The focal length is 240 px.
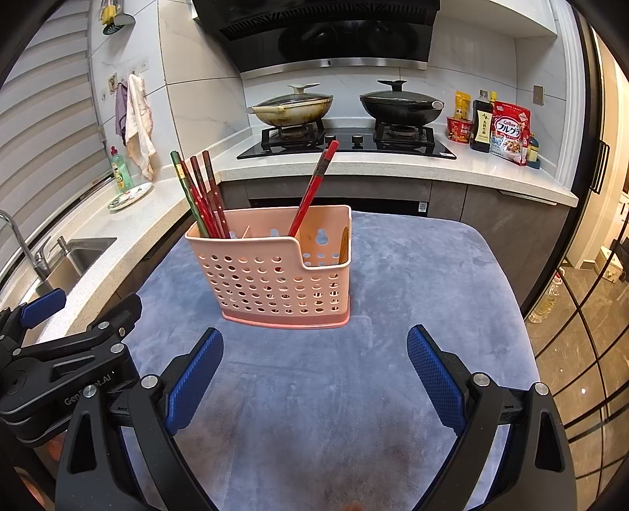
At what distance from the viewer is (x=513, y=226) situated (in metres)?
0.64

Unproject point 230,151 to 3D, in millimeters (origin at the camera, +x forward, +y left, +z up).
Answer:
(923, 366, 484)

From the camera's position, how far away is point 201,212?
0.28 metres

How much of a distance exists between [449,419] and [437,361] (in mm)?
26

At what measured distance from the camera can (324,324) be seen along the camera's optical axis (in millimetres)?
318

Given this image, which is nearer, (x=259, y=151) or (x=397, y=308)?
(x=397, y=308)

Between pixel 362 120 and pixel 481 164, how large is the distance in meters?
0.63

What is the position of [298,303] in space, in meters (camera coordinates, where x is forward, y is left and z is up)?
(0.292, 0.021, -0.048)

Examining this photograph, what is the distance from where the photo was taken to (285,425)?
0.22 metres

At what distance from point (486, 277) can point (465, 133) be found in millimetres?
826

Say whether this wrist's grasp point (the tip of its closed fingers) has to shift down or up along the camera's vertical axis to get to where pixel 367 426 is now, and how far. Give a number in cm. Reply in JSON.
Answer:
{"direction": "down", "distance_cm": 13.6}

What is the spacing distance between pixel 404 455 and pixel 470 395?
194mm

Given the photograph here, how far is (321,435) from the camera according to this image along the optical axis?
211mm

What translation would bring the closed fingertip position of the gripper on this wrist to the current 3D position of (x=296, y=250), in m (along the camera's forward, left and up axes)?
(0.107, 0.020, 0.049)

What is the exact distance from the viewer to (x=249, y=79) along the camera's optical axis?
3.137 ft

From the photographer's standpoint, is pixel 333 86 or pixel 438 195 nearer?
pixel 438 195

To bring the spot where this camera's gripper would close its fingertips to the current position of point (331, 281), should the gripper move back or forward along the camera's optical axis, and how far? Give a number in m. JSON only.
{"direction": "forward", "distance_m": 0.136}

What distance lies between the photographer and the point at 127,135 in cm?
58.2

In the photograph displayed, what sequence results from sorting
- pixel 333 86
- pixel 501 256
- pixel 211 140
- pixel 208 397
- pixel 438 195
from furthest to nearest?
pixel 333 86
pixel 211 140
pixel 501 256
pixel 438 195
pixel 208 397

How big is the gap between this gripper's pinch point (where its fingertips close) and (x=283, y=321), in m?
0.20

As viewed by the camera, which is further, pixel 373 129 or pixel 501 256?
pixel 373 129

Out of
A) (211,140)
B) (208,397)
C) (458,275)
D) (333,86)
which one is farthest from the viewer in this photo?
(333,86)

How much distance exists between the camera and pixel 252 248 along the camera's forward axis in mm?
238

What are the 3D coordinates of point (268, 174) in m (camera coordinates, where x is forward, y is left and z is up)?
(0.704, 0.147, 0.276)

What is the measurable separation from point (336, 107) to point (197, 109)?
660 mm

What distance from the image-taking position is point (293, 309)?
0.983 feet

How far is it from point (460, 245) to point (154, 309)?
1.923 feet
